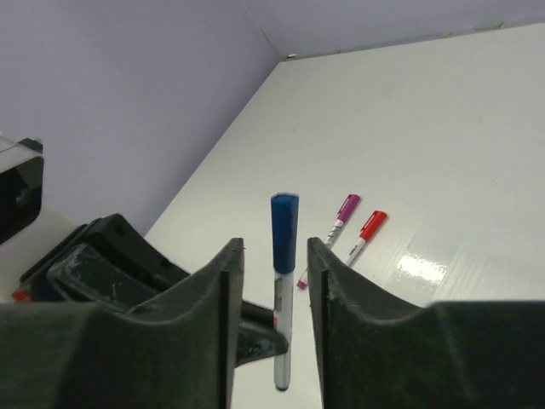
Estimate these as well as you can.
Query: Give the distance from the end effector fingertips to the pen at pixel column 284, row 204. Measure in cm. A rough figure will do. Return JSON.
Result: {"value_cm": 2}
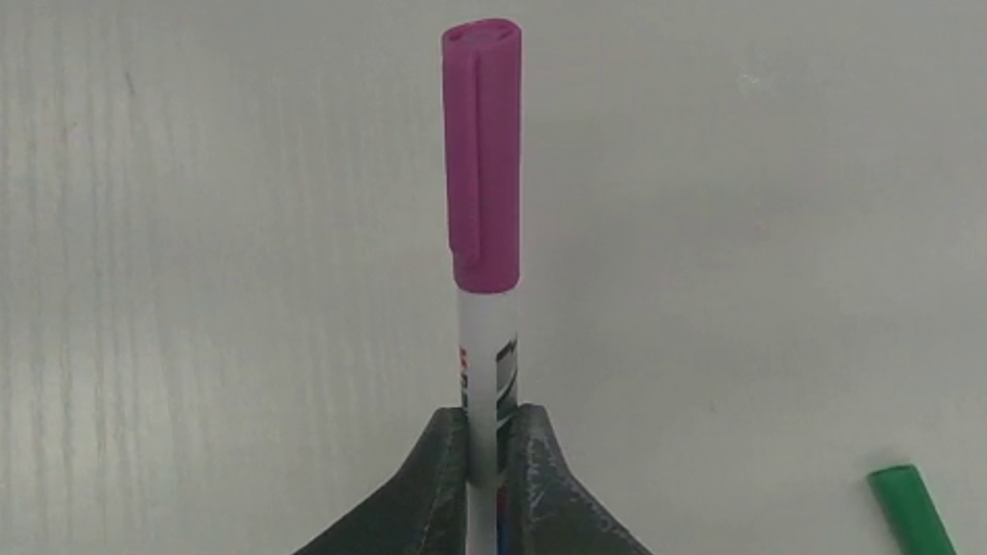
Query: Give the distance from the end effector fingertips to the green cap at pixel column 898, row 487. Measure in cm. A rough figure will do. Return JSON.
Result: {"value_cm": 13}
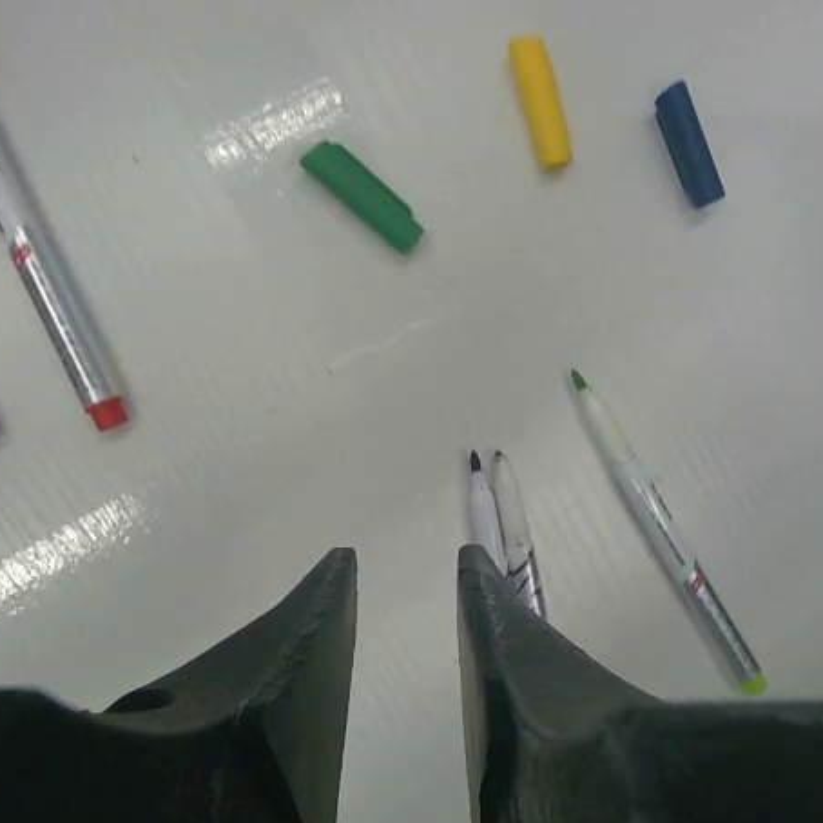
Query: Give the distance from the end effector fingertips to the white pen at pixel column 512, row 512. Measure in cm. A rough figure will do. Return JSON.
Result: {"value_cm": 9}
